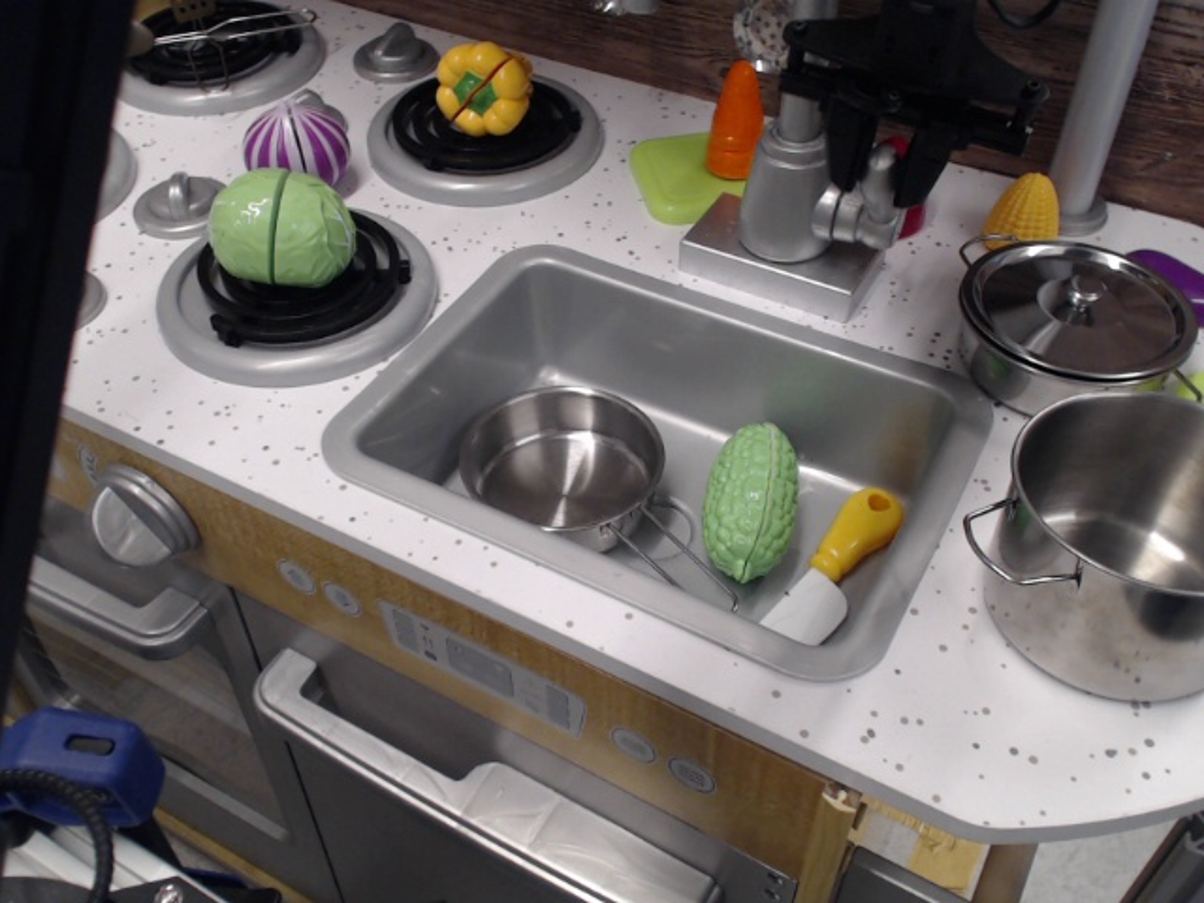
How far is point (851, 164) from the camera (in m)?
0.48
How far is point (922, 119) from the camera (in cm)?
45.9
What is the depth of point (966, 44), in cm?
44.7
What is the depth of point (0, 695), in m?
0.18
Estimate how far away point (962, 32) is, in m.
0.45
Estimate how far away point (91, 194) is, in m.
0.15
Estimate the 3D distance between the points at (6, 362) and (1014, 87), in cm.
38.6
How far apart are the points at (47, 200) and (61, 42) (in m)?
0.02
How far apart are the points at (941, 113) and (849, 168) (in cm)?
4.9
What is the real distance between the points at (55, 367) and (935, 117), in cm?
37.8
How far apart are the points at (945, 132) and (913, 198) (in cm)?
4.2
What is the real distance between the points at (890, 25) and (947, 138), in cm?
5.2
